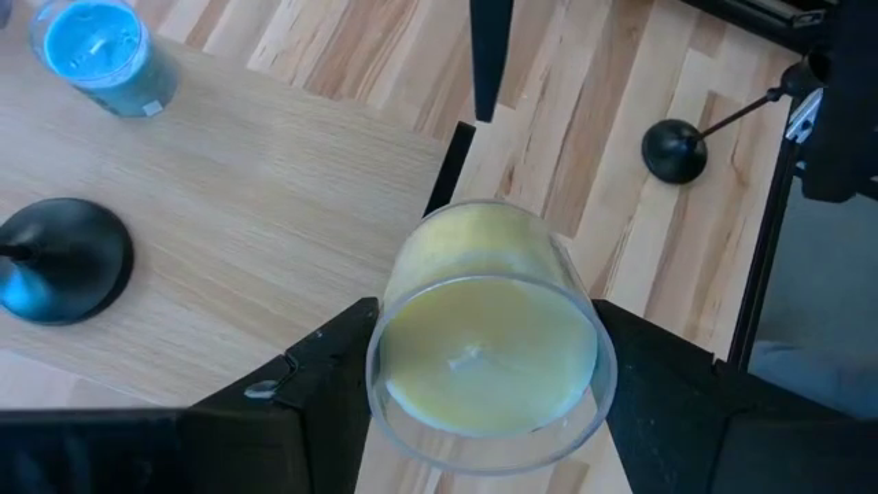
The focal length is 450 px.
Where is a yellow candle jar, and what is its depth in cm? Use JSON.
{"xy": [491, 361], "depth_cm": 9.1}
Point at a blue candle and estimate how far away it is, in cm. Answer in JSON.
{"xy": [96, 47], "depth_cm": 22.8}
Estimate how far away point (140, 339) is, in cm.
24.0
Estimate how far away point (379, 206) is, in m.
0.266
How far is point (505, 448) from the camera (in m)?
0.099
